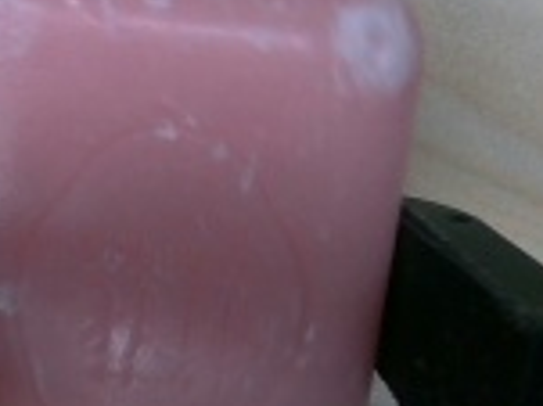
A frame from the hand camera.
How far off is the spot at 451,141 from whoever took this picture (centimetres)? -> Somewhere near 12.0cm.
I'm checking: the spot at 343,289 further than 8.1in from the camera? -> nope
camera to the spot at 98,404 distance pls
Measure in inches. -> 3.3in, roughly.
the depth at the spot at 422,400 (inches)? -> 3.5in from the camera.
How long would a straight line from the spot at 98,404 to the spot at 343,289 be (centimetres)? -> Straight line: 2.9cm.
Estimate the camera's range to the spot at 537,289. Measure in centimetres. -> Approximately 8.1cm.
